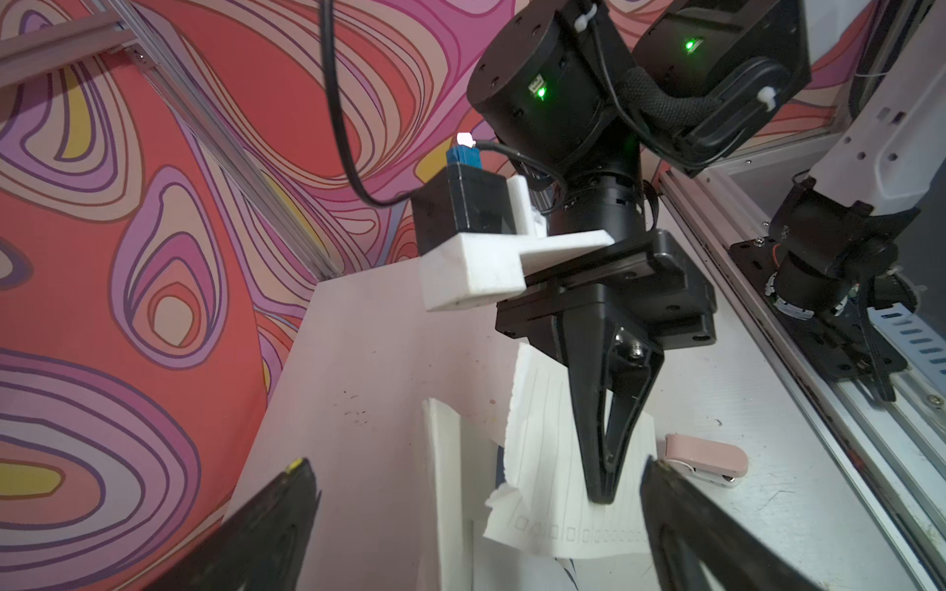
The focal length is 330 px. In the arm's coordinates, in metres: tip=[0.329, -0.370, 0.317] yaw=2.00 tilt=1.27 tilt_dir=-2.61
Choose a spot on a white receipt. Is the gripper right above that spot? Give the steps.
White receipt: at (557, 486)
Spot straight below the gripper: (501, 508)
Error right in the picture ≈ 0.019 m
Error up in the picture ≈ 0.010 m
Picture right, in the arm's axes = (cos(yaw), sin(yaw)) = (cos(2.00), sin(2.00)) = (-0.416, 0.909)
Picture up, in the arm's axes = (-sin(yaw), cos(yaw)) = (-0.909, -0.416)
Move = error right * picture right + error up * picture up = 0.019 * (-0.416, 0.909) + 0.010 * (-0.909, -0.416) = (-0.017, 0.013) m
Target = tip + move = (0.329, -0.370) + (-0.017, 0.013) = (0.312, -0.357) m
Length of the move = sqrt((-0.017)^2 + 0.013^2) = 0.021 m
Lined up (within 0.02 m)? 0.021 >= 0.02, so no
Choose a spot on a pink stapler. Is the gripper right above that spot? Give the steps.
Pink stapler: at (703, 461)
Spot straight below the gripper: (501, 508)
Error right in the picture ≈ 0.140 m
Error up in the picture ≈ 0.081 m
Picture right, in the arm's axes = (cos(yaw), sin(yaw)) = (cos(2.00), sin(2.00)) = (-0.416, 0.909)
Picture up, in the arm's axes = (-sin(yaw), cos(yaw)) = (-0.909, -0.416)
Move = error right * picture right + error up * picture up = 0.140 * (-0.416, 0.909) + 0.081 * (-0.909, -0.416) = (-0.132, 0.094) m
Target = tip + move = (0.329, -0.370) + (-0.132, 0.094) = (0.197, -0.276) m
Length of the move = sqrt((-0.132)^2 + 0.094^2) = 0.162 m
Lined up (within 0.02 m)? 0.162 >= 0.02, so no
